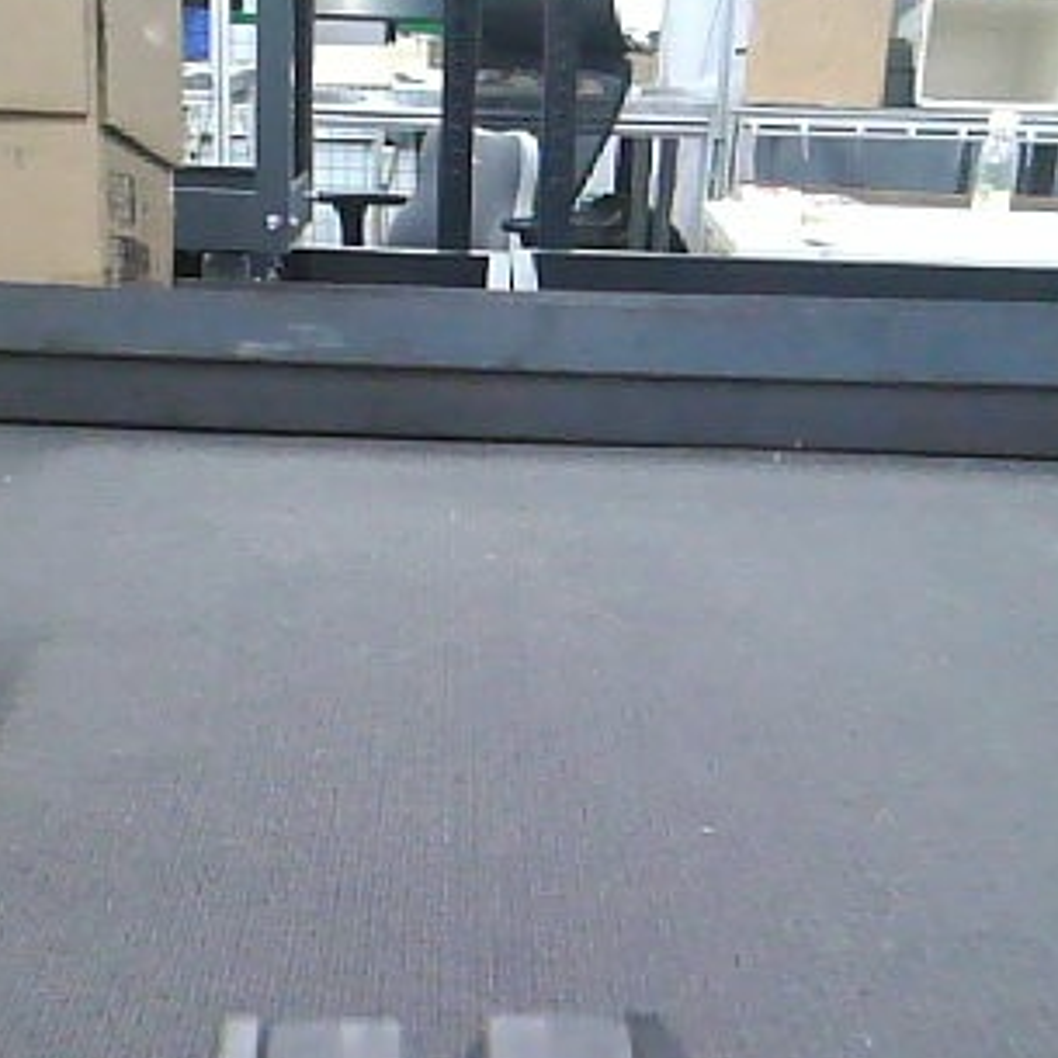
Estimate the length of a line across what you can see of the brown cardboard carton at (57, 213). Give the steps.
Actual size ≈ 8.5 cm
Edges: (57, 119), (57, 282)
Size in pixels = 282 - 119 = 163 px
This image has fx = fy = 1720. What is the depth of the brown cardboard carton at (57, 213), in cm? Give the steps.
Depth = focal length × actual size / size in pixels = 1720 × 8.5 / 163 = 89.7 cm
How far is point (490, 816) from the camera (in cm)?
52.0
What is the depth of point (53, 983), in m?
0.430
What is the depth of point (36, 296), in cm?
91.5
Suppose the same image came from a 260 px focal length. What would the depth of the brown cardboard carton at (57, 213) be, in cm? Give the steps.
Depth = focal length × actual size / size in pixels = 260 × 8.5 / 163 = 13.6 cm
